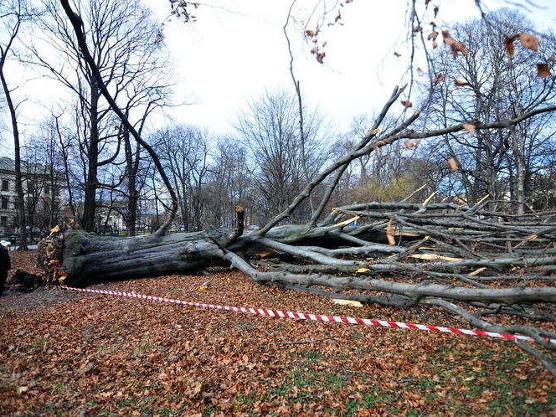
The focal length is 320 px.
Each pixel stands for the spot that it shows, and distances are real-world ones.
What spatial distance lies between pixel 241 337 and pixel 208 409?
1.41 meters

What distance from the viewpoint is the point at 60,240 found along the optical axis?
27.7 ft

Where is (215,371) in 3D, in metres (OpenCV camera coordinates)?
(-0.67, 1.77, 3.48)

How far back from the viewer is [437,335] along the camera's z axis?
4152 mm

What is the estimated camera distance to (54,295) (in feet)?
24.4

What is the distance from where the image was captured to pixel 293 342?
416 cm

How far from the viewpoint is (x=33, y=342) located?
177 inches

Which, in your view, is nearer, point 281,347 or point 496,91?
point 496,91

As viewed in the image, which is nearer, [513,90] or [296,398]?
[296,398]

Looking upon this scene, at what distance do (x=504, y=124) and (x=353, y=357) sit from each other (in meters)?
2.85

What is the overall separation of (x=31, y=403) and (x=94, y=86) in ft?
45.6

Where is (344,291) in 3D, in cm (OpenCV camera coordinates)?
(139, 174, 664)

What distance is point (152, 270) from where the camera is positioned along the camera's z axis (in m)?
8.57

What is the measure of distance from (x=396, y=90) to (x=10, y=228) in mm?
52177

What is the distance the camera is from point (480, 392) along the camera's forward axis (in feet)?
9.52

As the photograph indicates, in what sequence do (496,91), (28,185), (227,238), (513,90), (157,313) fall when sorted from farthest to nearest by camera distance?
(28,185) → (513,90) → (227,238) → (157,313) → (496,91)

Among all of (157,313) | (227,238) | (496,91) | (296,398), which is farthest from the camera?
(227,238)

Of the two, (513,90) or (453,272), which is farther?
(513,90)

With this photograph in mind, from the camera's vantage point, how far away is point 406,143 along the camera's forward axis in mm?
2728

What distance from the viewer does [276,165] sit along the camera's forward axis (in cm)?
1988

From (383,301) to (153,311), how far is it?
3921 millimetres

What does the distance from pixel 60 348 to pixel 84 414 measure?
1.74 m

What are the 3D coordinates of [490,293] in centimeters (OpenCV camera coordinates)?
(241, 97, 359)
